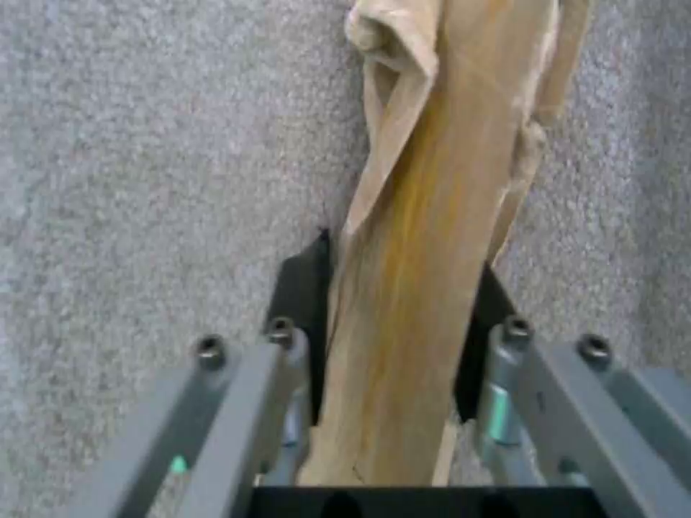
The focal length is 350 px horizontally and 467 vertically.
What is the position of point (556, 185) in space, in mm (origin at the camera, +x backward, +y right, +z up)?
(-141, 85, 23)

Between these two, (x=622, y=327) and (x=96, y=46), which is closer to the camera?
(x=96, y=46)

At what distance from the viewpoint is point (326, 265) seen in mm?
113

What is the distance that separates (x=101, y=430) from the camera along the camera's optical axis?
0.129m

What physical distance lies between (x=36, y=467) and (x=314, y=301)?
0.119m

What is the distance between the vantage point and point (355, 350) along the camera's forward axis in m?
0.123

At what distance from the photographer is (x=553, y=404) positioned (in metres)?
0.070

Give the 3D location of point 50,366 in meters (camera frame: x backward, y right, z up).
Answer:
(-0.127, -0.108, -0.029)

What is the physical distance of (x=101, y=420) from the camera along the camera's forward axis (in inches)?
5.08

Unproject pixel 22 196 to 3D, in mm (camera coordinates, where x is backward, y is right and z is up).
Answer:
(-124, -115, 17)

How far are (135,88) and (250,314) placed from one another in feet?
0.243

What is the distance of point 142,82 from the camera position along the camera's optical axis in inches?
4.95

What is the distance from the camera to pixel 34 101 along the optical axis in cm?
12.3

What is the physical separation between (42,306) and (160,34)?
0.085 metres

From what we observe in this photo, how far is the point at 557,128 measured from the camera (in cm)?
14.0

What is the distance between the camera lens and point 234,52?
0.420 feet

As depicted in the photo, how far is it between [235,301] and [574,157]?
0.141m

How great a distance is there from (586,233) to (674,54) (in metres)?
0.065

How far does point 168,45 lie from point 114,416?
0.104 metres
